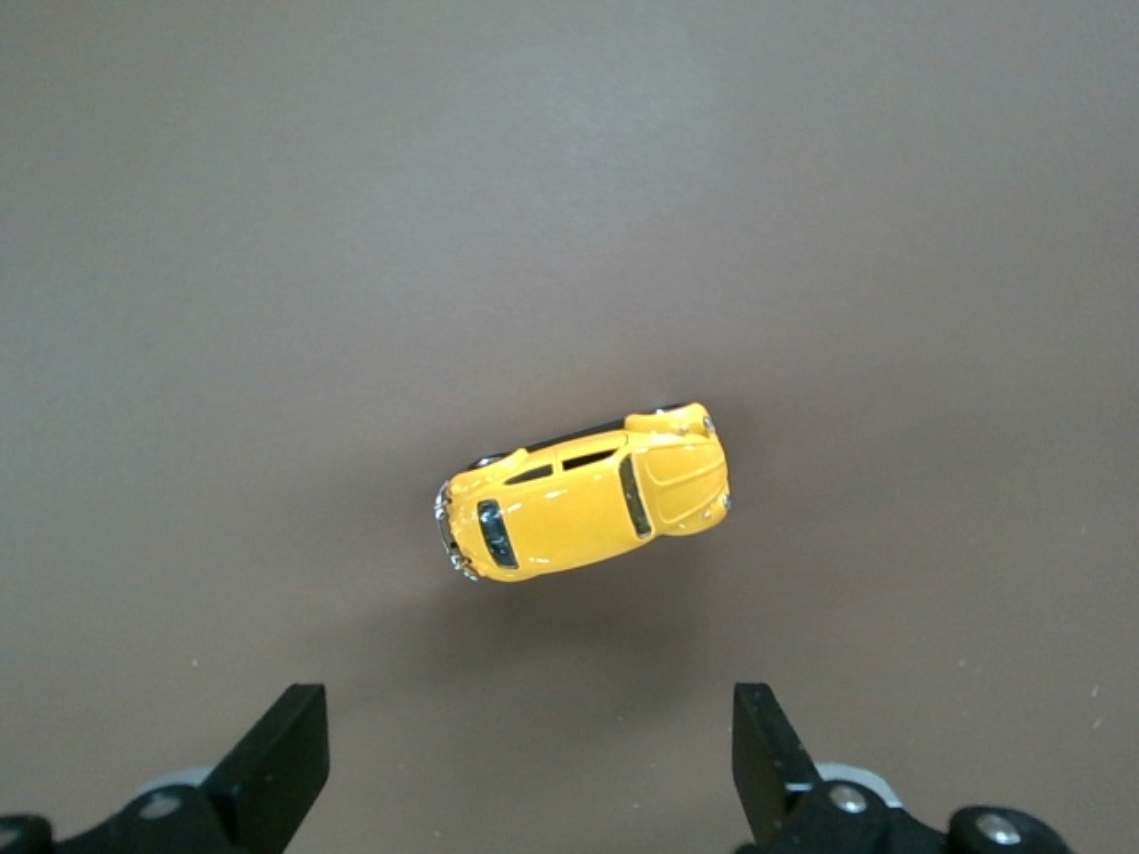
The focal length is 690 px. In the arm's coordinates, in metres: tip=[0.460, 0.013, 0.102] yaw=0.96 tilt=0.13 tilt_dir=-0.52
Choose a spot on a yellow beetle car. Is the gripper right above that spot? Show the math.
Yellow beetle car: at (566, 502)
Where the gripper would land: (542, 565)
Gap right in the image ≈ 0.009 m
Gap up in the image ≈ 0.022 m
Image right, in the arm's axes = (cos(yaw), sin(yaw)) = (cos(0.96), sin(0.96)) = (0.574, 0.819)
Image up, in the arm's axes = (-sin(yaw), cos(yaw)) = (-0.819, 0.574)
Move = gap right * image right + gap up * image up = 0.009 * (0.574, 0.819) + 0.022 * (-0.819, 0.574) = (-0.013, 0.020) m
New position = tip + move = (0.460, 0.013) + (-0.013, 0.020) = (0.447, 0.033) m
Length of the move = sqrt((-0.013)^2 + 0.020^2) = 0.024 m
Lined up (within 0.02 m)? 0.024 >= 0.02, so no
